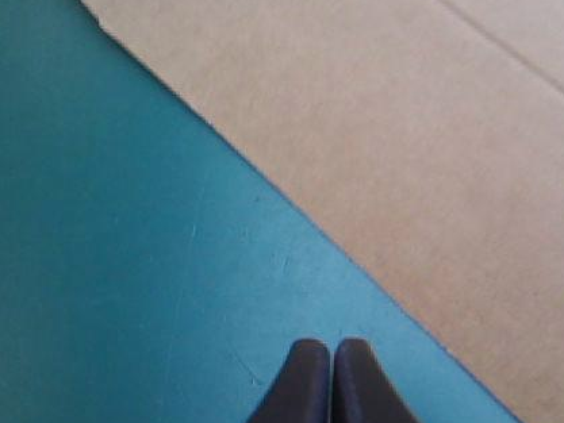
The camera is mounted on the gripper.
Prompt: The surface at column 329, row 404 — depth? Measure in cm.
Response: 10.1 cm

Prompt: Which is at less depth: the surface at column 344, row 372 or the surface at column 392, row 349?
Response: the surface at column 344, row 372

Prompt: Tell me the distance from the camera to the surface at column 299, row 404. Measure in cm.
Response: 9.3 cm

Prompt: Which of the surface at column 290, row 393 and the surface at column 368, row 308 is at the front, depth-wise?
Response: the surface at column 290, row 393

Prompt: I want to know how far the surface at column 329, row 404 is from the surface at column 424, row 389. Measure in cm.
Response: 14.6 cm

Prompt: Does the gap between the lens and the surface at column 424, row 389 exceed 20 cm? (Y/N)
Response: Y

